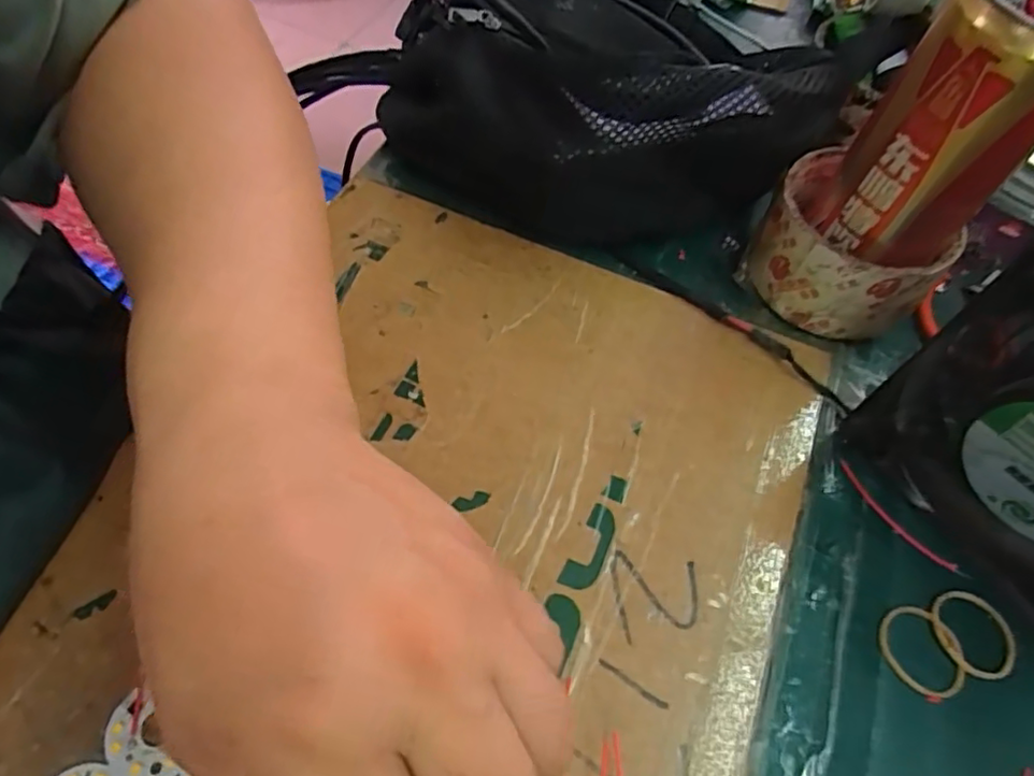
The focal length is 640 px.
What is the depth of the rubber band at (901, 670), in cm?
23.7
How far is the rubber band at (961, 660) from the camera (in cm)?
24.1
